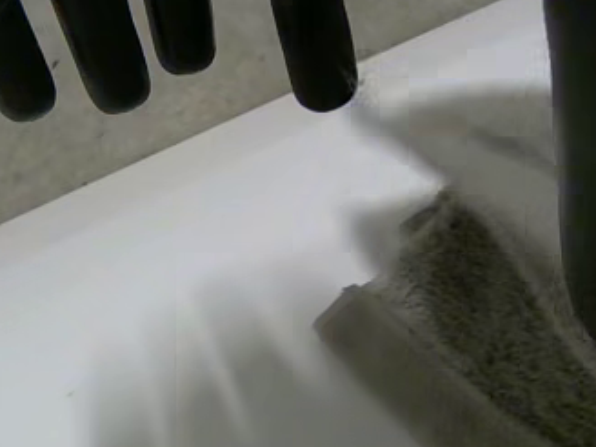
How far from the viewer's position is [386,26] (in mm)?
649

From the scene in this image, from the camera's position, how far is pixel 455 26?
64.2cm

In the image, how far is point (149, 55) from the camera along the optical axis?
594mm

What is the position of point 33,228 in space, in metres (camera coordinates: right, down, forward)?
(-0.199, 0.004, 0.534)

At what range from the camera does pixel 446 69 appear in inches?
20.04

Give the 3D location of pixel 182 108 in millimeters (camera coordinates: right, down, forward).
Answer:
(-99, -99, 613)

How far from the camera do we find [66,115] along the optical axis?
587 mm

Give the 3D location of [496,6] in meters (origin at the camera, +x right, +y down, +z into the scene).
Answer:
(0.181, -0.197, 0.650)

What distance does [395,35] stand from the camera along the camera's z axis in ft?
2.15

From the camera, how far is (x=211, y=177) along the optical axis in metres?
0.48

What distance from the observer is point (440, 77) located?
0.49 m

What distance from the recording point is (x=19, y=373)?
1.022ft
